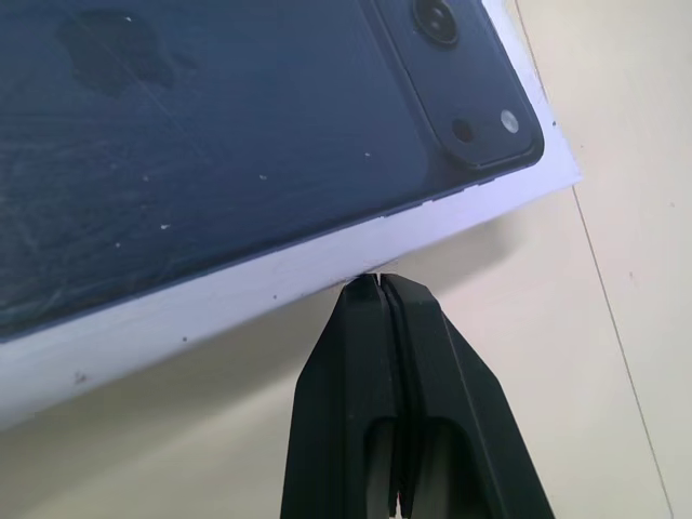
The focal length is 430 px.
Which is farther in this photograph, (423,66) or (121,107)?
(423,66)

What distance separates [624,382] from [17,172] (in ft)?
0.879

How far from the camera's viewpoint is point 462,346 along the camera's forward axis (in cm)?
7.3

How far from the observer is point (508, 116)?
5.11 inches

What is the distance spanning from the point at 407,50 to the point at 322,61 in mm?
28

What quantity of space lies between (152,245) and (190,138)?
0.072ft

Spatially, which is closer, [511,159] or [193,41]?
[193,41]

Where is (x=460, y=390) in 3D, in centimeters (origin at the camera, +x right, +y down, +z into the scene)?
(1.8, 2.0, 6.3)

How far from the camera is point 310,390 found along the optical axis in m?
0.066

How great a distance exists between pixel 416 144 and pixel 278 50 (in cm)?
4.0

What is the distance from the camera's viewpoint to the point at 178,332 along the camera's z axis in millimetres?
73

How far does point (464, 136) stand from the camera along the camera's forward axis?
11.8 centimetres

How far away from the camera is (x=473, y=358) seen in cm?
7.2

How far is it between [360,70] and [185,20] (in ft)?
0.134

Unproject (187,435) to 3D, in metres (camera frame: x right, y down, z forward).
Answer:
(-0.037, 0.043, 0.103)

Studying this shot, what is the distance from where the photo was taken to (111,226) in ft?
0.240

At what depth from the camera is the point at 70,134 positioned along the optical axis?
0.073m

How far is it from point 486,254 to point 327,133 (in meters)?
0.111

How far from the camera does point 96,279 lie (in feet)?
0.232

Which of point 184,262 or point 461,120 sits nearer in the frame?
point 184,262

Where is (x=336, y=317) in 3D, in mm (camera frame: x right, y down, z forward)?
(-1, 11, 78)
